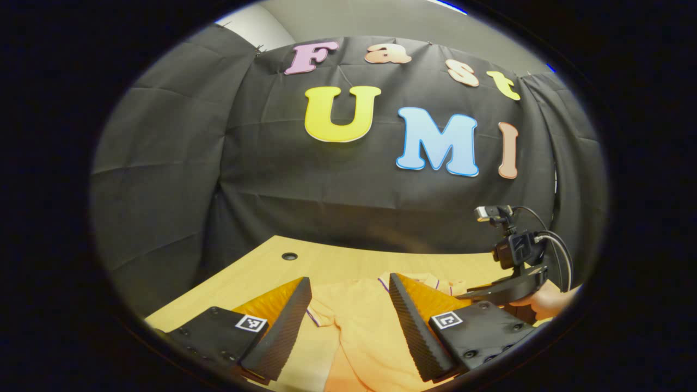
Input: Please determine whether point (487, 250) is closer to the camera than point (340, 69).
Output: No
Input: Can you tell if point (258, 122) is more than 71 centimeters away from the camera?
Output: No
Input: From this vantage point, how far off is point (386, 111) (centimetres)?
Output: Point (386, 111) sits about 48.7 centimeters away.
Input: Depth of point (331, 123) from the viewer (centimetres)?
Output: About 50.7 centimeters from the camera.
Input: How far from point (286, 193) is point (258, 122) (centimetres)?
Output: Approximately 32.1 centimeters.
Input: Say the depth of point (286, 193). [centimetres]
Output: Roughly 55.0 centimeters.
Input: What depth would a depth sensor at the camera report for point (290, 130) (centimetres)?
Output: Approximately 51.7 centimeters.
